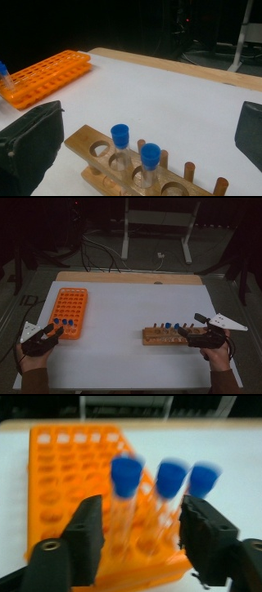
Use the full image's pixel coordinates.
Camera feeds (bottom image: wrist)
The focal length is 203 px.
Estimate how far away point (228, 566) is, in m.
0.07
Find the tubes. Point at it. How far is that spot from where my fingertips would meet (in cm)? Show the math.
Where the fingertips would meet: pixel (140, 518), depth: about 11.4 cm
Tubes: pixel (171, 479), depth: about 10.8 cm
Ahead = object depth - fingertip depth = 10.8 - 11.4 = -0.6 cm
Right of the fingertips: about 1.6 cm
Down from the fingertips: about -2.1 cm
Total distance = sqrt(ahead^2 + right^2 + down^2) = sqrt((-0.6)^2 + 1.6^2 + (-2.1)^2) = 2.7 cm
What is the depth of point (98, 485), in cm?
20.2
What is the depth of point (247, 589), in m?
0.06
